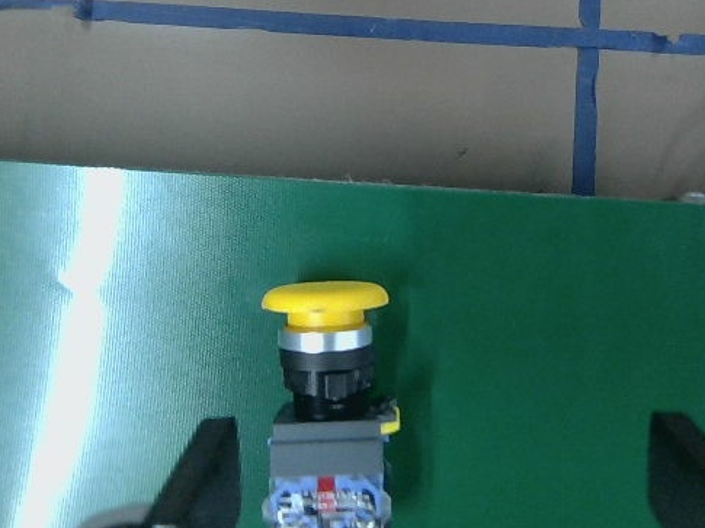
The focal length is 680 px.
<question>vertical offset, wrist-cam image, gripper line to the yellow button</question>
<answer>17 millimeters up</answer>
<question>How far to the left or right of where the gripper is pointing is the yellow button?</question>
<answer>31 millimeters left</answer>
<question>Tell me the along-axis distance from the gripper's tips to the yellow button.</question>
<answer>51 millimeters</answer>
